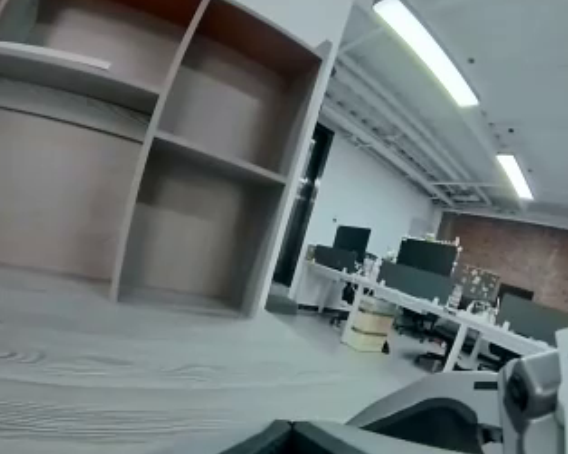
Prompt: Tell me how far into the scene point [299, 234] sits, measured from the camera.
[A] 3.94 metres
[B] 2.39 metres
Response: [A]

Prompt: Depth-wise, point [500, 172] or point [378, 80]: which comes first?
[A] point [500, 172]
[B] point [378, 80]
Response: [B]

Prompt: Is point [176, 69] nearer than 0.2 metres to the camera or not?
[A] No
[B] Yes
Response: [A]

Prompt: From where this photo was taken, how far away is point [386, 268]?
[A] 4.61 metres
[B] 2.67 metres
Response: [B]

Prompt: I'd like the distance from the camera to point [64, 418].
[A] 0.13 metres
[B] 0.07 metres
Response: [A]

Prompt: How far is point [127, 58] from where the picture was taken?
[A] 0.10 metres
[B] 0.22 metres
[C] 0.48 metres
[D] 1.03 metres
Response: [C]

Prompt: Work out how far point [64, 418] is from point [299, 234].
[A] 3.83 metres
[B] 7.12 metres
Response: [A]

